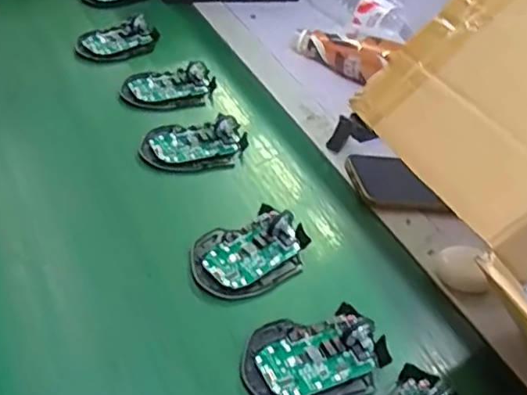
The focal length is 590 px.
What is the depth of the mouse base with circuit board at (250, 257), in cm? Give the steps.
Endpoints: (194, 282), (303, 226)
Real size ≈ 10.6 cm
Size in the image = √((303 - 194)² + (282 - 226)²) = 123 px
Distance from the camera = focal length × real size / size in the image = 590 × 10.6 / 123 = 50.8 cm
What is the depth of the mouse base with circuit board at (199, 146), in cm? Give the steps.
Endpoints: (138, 153), (248, 139)
Real size ≈ 11.5 cm
Size in the image = √((248 - 138)² + (153 - 139)²) = 111 px
Distance from the camera = focal length × real size / size in the image = 590 × 11.5 / 111 = 61.1 cm
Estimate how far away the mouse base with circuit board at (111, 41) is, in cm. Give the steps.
Endpoints: (78, 56), (156, 29)
Real size ≈ 10.7 cm
Size in the image = √((156 - 78)² + (56 - 29)²) = 83 px
Distance from the camera = focal length × real size / size in the image = 590 × 10.7 / 83 = 76.1 cm
